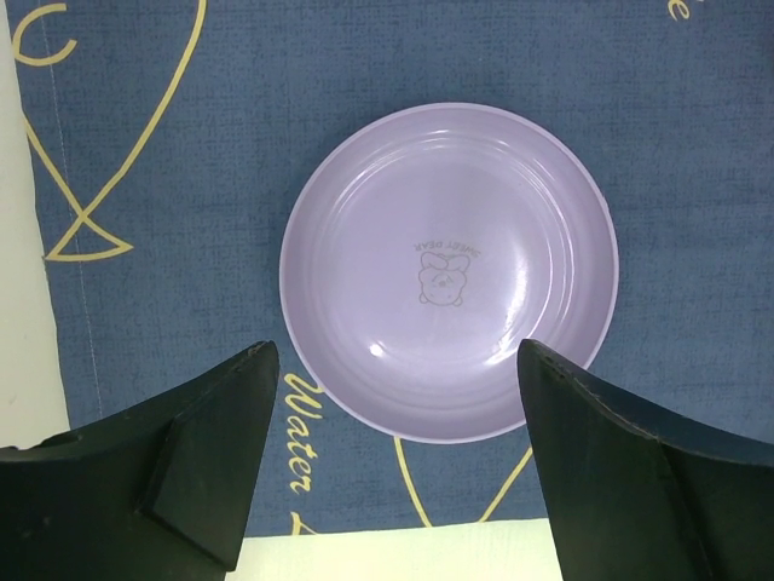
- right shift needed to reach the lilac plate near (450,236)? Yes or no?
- yes
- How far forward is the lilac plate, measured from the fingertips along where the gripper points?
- about 13.4 cm
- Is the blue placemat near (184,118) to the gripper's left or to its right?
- left
